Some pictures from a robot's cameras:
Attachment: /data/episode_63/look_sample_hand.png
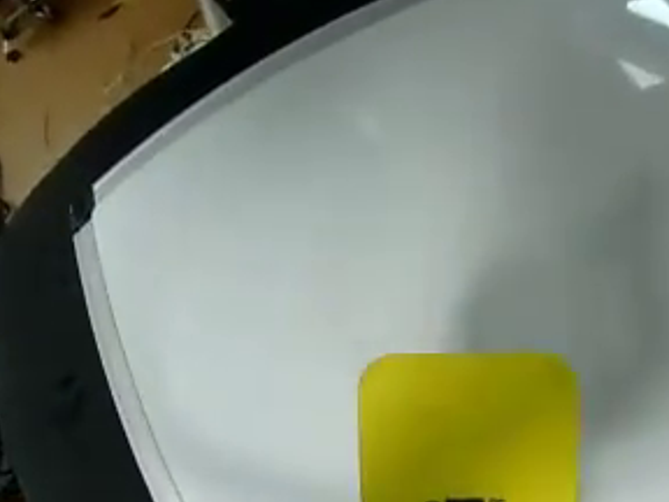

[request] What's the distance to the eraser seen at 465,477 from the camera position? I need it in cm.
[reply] Approx. 8.4 centimetres
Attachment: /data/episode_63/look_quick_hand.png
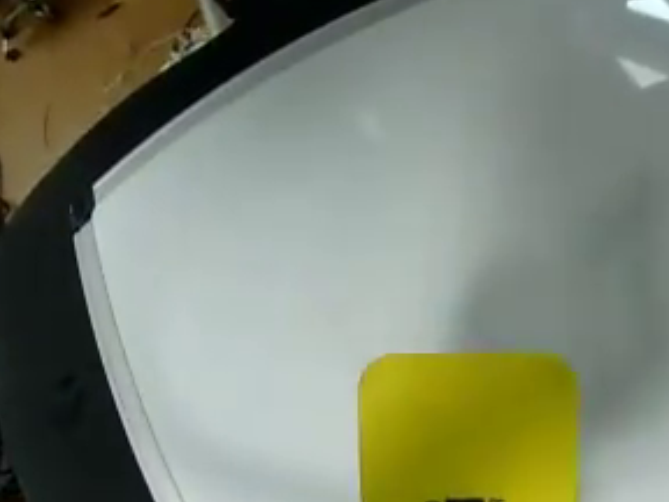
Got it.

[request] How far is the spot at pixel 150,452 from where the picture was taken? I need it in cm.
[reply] Approx. 21.7 centimetres
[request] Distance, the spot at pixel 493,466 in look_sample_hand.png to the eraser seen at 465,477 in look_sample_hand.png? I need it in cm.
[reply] Approx. 0.6 centimetres
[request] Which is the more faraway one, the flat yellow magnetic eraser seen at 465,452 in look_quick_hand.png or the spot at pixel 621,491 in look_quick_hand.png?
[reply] The spot at pixel 621,491 in look_quick_hand.png
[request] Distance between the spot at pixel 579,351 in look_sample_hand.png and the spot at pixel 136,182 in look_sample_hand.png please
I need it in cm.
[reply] Approx. 24.1 centimetres
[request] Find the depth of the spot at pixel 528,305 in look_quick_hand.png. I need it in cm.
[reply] Approx. 17.8 centimetres
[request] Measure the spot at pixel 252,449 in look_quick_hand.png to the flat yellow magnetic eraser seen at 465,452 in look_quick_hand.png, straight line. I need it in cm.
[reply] Approx. 13.8 centimetres
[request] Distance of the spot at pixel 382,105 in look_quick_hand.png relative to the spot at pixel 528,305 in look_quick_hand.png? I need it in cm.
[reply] Approx. 11.3 centimetres
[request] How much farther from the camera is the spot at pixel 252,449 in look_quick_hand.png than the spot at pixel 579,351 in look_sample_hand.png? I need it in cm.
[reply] 3.4 centimetres
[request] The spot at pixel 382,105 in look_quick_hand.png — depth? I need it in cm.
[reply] Approx. 22.3 centimetres
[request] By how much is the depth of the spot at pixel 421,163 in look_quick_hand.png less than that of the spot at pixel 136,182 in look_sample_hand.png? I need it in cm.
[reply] 5.4 centimetres
